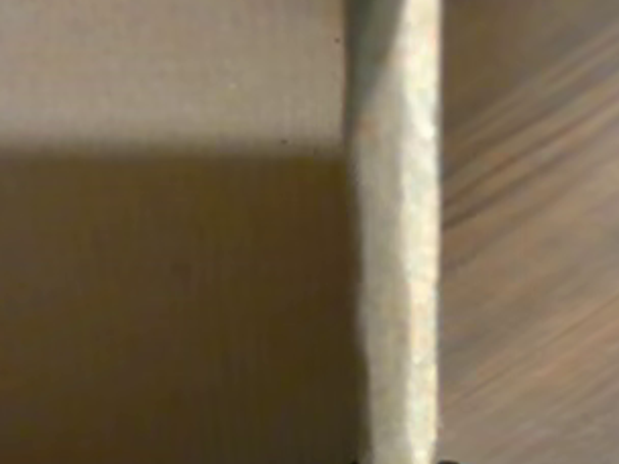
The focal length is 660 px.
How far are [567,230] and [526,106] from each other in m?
0.059

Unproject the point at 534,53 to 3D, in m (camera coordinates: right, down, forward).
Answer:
(0.099, -0.079, 0.284)

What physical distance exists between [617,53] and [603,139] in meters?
0.038

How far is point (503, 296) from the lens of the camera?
29.8 cm

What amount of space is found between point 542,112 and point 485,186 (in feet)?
0.135

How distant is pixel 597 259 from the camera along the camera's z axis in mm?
288

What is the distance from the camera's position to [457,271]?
300mm

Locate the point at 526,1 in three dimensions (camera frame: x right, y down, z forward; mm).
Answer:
(95, -101, 282)

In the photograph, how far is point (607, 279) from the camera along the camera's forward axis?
0.946 feet

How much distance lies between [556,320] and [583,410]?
46 millimetres

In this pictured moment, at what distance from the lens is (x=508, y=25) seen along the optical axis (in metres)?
0.284

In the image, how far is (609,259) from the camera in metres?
0.287

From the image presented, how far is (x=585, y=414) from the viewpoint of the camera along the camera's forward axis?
0.297 m

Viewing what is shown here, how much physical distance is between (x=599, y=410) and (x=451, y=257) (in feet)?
0.339

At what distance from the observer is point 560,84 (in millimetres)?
283

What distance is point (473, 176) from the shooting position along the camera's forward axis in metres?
0.294

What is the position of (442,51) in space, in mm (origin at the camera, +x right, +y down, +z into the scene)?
(59, -79, 290)

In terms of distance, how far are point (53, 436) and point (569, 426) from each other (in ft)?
0.770
